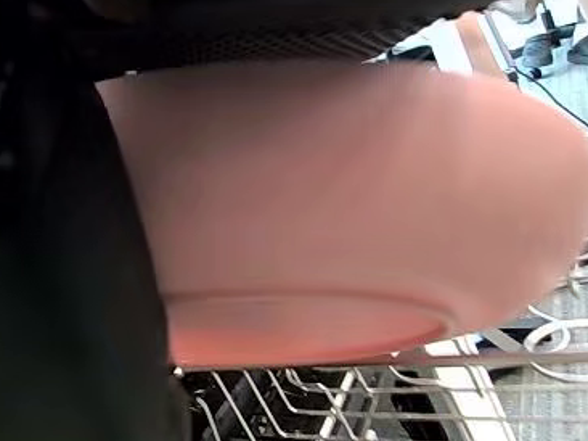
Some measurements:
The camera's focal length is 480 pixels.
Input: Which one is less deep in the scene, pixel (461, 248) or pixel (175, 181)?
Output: pixel (175, 181)
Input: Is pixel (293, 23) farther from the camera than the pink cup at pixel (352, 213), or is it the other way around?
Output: the pink cup at pixel (352, 213)
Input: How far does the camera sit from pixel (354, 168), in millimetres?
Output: 90mm
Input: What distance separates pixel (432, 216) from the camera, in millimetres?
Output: 98mm
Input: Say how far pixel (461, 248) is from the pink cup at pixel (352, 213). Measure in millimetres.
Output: 27mm
